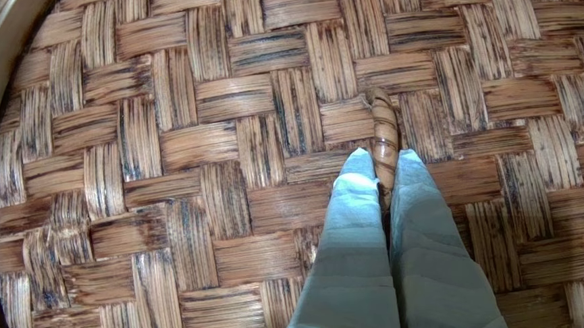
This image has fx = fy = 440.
Distance of the spot at pixel (165,25) from the lens? Spell it out.
one hundred fifty-five millimetres
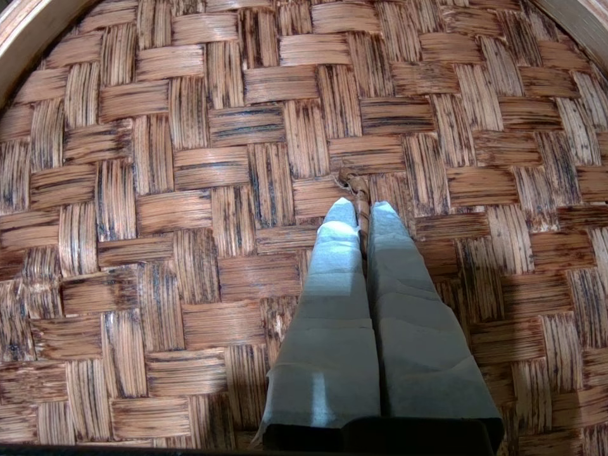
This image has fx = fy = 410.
Distance of the small loop handle at pixel (356,184) from the lens? Spell it out.
one hundred thirty-six millimetres
